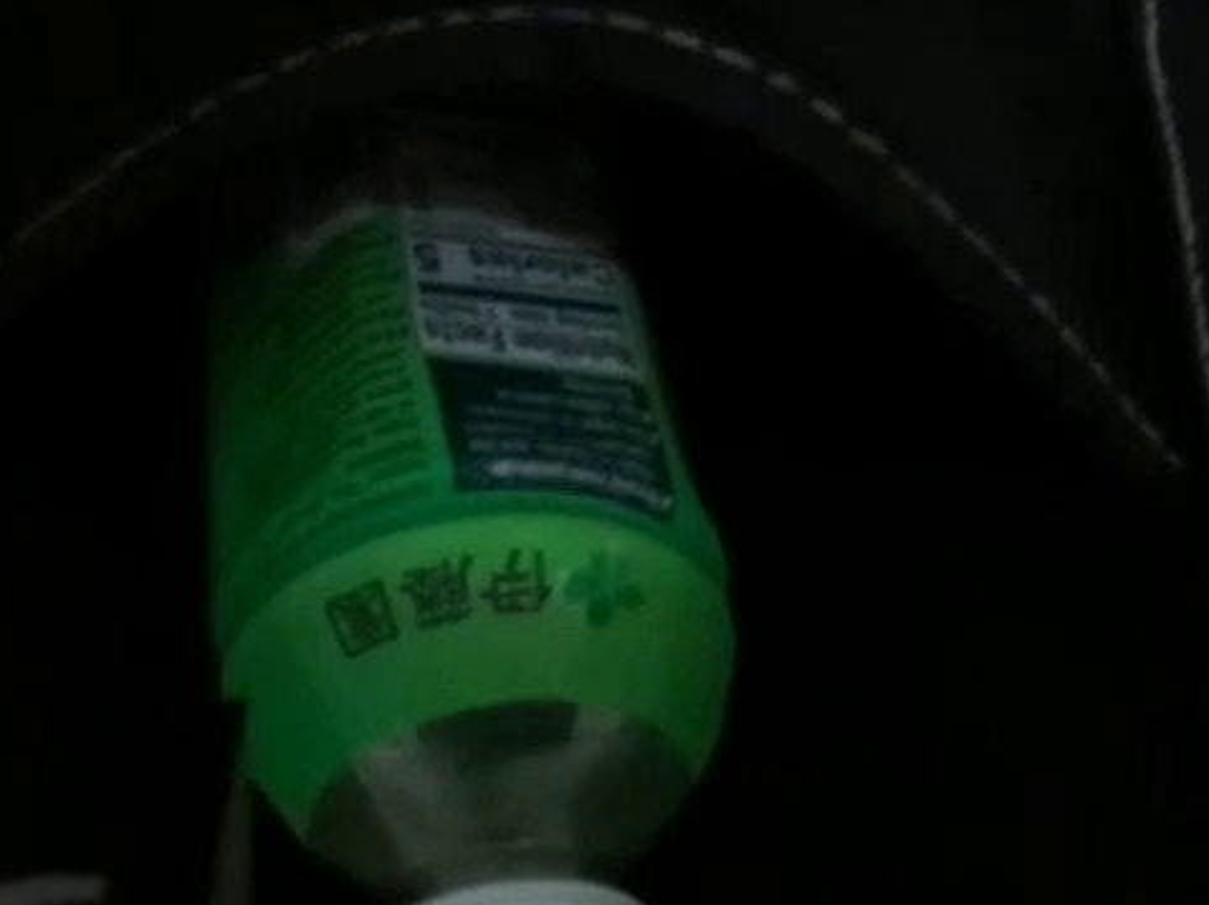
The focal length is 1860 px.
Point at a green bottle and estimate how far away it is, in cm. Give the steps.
Position in the image: (461, 532)
Opposite edges: (226, 687), (722, 587)
Span in pixels = sqrt((722 - 226)^2 + (687 - 587)^2) = 506 px
Real span: about 5.8 cm
Depth = focal length * real span / span in pixels = 1860 * 5.8 / 506 = 21.3 cm
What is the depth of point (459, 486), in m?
0.208
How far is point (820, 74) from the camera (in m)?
0.201
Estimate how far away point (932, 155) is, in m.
0.207
